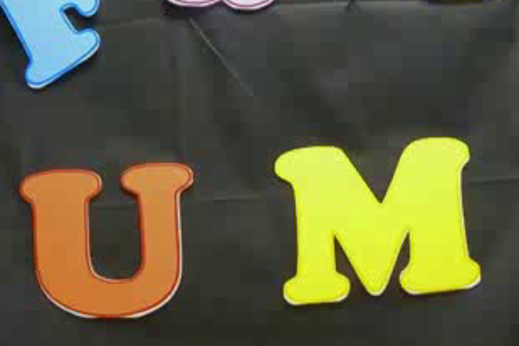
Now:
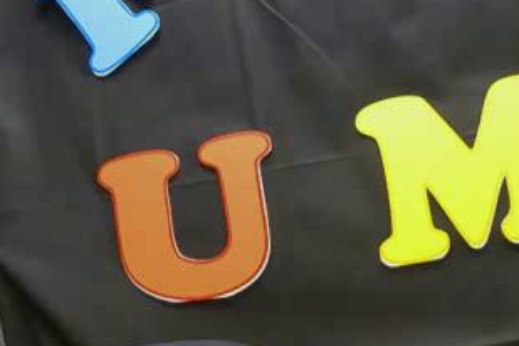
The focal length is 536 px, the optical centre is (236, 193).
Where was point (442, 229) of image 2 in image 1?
[344, 274]
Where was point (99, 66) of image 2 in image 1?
[35, 78]
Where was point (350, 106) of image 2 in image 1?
[271, 149]
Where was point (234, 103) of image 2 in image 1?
[161, 132]
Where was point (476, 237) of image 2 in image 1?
[374, 285]
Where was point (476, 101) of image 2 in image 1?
[391, 158]
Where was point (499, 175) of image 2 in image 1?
[403, 229]
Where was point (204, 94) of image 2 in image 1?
[133, 120]
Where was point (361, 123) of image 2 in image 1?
[280, 167]
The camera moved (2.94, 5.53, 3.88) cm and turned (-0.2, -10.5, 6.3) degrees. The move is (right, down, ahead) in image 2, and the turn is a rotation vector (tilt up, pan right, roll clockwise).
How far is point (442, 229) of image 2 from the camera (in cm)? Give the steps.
Match in image 1: (344, 274)
Lens distortion: too large to triangulate
Depth by eye ≈ 76.8 cm
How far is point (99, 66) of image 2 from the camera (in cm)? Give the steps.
Match in image 1: (35, 78)
Lens distortion: too large to triangulate
Depth by eye ≈ 95.8 cm
